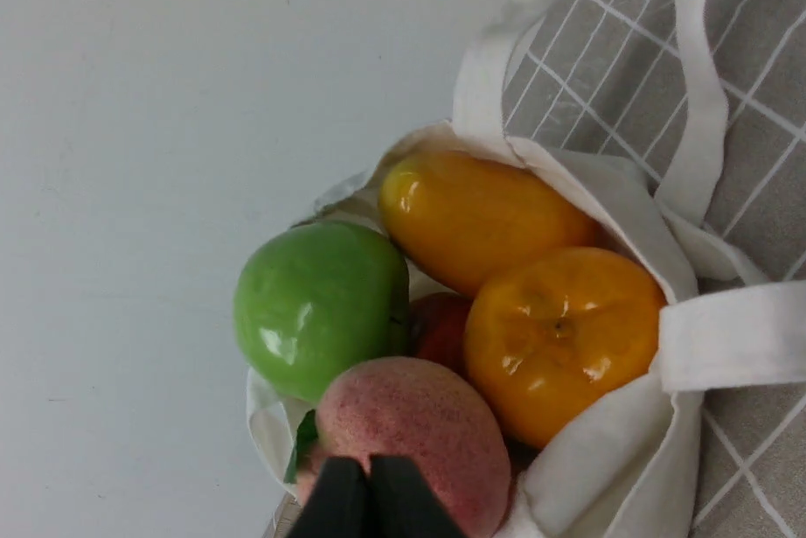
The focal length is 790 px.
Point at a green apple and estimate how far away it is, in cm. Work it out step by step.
Location: (319, 304)
Endpoints: (241, 351), (403, 258)
Span in pixels = sqrt((403 - 241)^2 + (351 - 258)^2) = 187 px
Real span ≈ 8.0 cm
Depth = focal length * real span / span in pixels = 790 * 8.0 / 187 = 33.8 cm
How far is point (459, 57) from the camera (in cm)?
57.0
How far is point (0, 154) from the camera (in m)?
0.565
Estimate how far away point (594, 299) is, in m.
0.281
